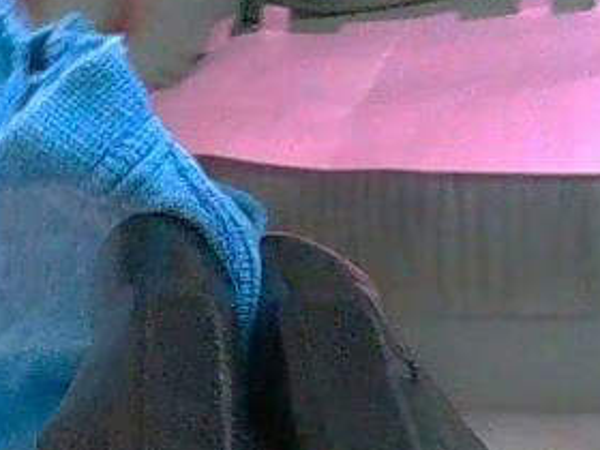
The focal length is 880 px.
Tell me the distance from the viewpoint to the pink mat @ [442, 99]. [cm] 89.6 cm
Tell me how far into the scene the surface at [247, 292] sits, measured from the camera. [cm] 8.2 cm
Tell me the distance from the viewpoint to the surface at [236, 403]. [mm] 66 mm
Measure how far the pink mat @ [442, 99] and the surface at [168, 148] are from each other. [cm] 82.7 cm
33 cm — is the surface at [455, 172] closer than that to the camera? No
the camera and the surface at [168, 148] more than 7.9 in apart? No
